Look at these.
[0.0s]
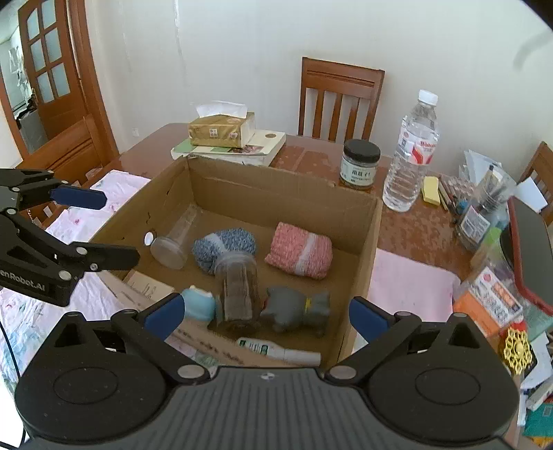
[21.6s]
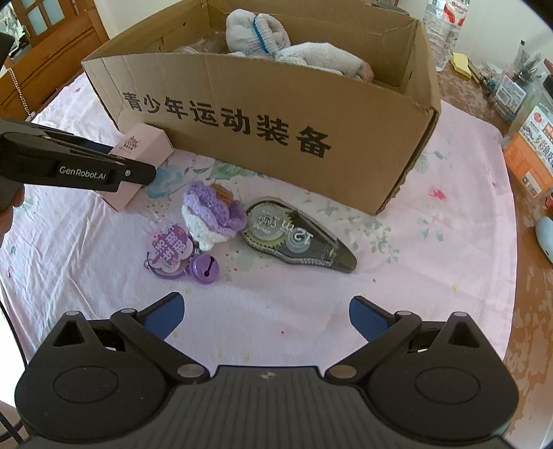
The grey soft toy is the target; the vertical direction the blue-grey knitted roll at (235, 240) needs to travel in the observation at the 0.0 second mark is down.
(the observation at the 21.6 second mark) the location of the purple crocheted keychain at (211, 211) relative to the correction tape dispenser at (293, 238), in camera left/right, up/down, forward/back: 5.2 cm to the left, 1.7 cm up and 1.9 cm back
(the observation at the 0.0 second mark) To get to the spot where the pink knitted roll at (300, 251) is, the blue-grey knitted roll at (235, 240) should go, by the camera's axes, 8.4 cm to the right, 1.6 cm down and 1.3 cm back.
